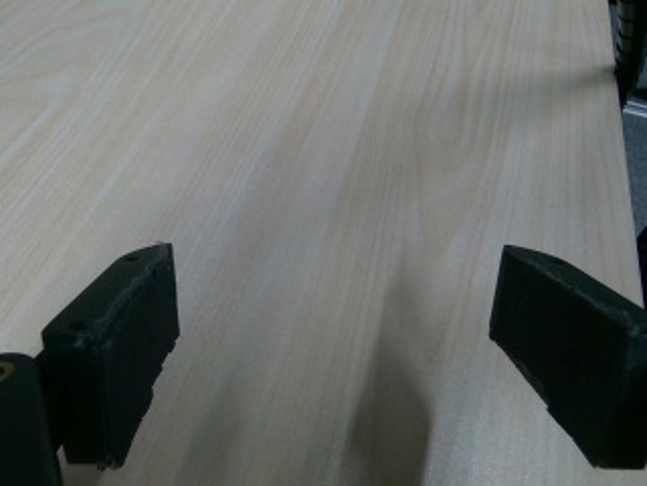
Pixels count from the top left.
From the viewpoint of this shot, is point (464,65) under 100 mm away? Answer: no
What's the camera's distance to point (480,347)? Give it in millimetres. Roughly is fine. Answer: Roughly 137 mm from the viewpoint.
Please verify whether the lens is less than 60 mm from point (364,320). Answer: no
Which lies at a shorter distance from the camera: point (427,329) or point (300,150)? Answer: Point (427,329) sits closer.
What's the distance between point (259,426) and point (300,150)? Give it in millimetres. Roughly is fine. Answer: Around 101 mm, point to point.
Between point (480,347) and point (364,320), how far is it? Give it in millimetres. Roughly is fine. Answer: ~36 mm
How much distance separates the camera from point (466,381)? Give it in millimetres. Roughly is fine. Answer: Estimated at 131 mm.
